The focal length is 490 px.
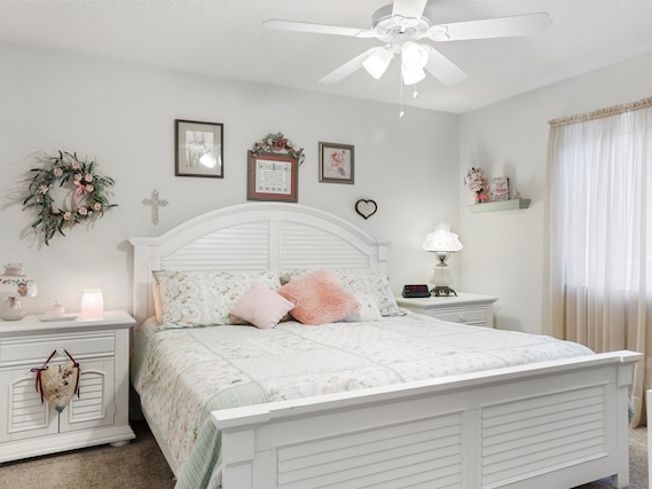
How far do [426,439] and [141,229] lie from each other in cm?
246

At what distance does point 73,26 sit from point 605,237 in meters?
3.62

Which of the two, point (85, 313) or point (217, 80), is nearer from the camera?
point (85, 313)

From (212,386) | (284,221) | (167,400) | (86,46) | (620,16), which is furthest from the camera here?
(284,221)

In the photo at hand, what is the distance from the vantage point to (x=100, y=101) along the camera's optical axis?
3.33 metres

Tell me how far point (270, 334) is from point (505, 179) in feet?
8.24

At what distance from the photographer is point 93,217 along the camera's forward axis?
3276 millimetres

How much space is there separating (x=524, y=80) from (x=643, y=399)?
2379mm

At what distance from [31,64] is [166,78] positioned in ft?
2.70

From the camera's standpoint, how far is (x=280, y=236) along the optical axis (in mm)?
3769

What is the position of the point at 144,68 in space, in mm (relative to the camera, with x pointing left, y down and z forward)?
(1267, -1236, 3453)

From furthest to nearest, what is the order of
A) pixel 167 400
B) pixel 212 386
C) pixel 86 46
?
pixel 86 46 > pixel 167 400 > pixel 212 386

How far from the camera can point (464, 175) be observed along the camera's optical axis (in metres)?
4.66

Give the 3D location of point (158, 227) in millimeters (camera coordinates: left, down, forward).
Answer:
(1180, -121, 3479)

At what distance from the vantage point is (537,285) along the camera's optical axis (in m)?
3.90

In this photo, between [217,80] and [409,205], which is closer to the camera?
[217,80]

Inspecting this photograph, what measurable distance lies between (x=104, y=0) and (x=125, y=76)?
0.87m

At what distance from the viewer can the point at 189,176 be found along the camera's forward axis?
3.58 meters

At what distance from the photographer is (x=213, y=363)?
207 centimetres

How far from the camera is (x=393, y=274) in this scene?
14.3ft

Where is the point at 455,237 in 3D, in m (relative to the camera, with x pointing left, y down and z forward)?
(-1.13, -0.06, 4.25)

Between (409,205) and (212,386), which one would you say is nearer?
(212,386)

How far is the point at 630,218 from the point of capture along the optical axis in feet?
10.4
